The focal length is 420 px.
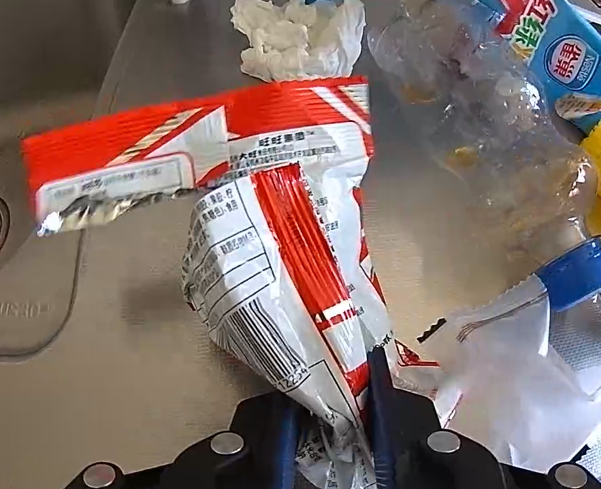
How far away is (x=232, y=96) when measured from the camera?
0.384 feet

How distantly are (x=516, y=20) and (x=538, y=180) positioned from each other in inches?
3.35

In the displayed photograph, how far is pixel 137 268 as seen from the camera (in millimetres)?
153

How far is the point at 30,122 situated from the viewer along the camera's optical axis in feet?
1.487

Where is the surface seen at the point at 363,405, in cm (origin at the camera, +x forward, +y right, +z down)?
(9.3, 1.4, 3.8)

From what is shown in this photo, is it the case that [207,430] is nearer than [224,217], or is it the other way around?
[224,217]

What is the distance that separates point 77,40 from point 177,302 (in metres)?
0.400

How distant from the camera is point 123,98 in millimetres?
197

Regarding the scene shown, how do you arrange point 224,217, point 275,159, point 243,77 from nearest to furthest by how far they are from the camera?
point 224,217
point 275,159
point 243,77

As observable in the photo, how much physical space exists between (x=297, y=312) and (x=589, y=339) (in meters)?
0.142

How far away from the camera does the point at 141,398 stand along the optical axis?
13.0cm

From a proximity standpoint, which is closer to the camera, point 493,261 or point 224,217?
point 224,217

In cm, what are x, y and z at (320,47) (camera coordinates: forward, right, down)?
(18.8, 0.8, -9.5)

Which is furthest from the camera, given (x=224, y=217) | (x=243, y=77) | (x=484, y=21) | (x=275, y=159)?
(x=243, y=77)

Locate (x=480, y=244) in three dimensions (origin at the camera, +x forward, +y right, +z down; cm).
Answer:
(16.9, 7.7, -0.1)

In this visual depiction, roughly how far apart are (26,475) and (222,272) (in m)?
0.115

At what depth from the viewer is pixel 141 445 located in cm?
12.2

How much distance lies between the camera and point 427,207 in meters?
0.176

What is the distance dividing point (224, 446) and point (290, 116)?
89mm

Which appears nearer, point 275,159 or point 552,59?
point 275,159

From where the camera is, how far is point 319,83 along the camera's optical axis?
4.77 inches

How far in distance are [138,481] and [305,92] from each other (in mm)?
111

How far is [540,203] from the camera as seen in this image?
14.2cm
